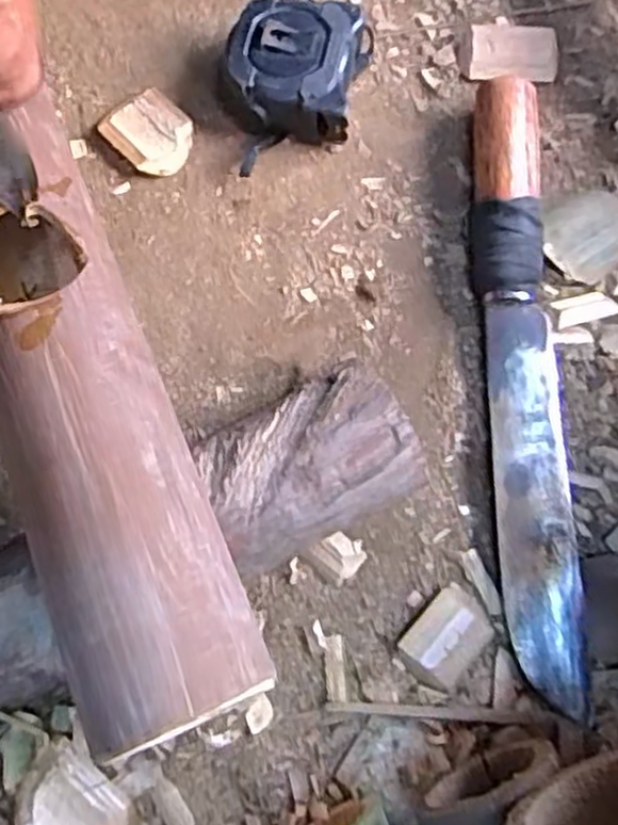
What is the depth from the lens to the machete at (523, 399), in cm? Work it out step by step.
Opposite edges: (494, 80), (552, 705)
Actual size across the line of sight ≈ 33.9 cm
Apparent size = √((552 - 494)² + (705 - 80)²) = 628 px
Focal length ≈ 780 px
Distance from the camera = focal length · actual size / apparent size = 780 · 33.9 / 628 = 42.1 cm
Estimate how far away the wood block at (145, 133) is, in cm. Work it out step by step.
Opposite edges: (116, 106), (180, 169)
Actual size across the line of sight ≈ 5.7 cm
Apparent size = √((180 - 116)² + (169 - 106)²) = 90 px
Distance from the camera = focal length · actual size / apparent size = 780 · 5.7 / 90 = 49.4 cm
